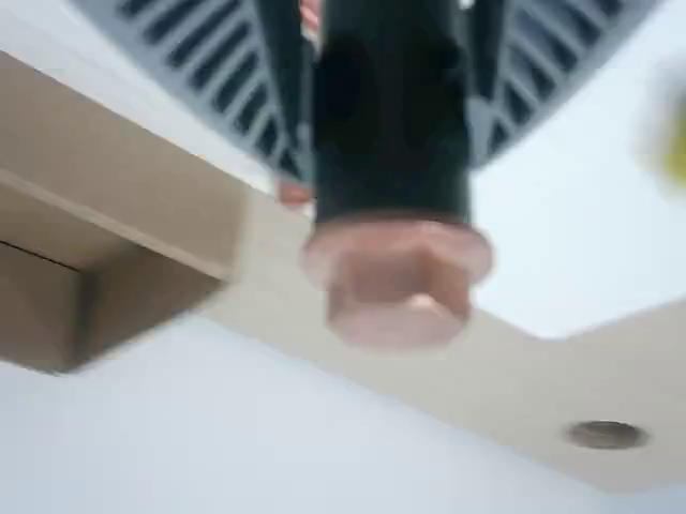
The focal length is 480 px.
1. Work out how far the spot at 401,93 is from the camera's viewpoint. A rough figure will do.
0.13 meters
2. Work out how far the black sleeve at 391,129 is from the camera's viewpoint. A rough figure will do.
0.12 meters
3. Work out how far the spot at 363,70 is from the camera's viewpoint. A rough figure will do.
0.13 meters
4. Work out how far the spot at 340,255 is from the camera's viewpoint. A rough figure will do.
0.12 meters
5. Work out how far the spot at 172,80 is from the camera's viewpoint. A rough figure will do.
0.10 meters
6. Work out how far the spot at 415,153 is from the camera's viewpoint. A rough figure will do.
0.12 meters
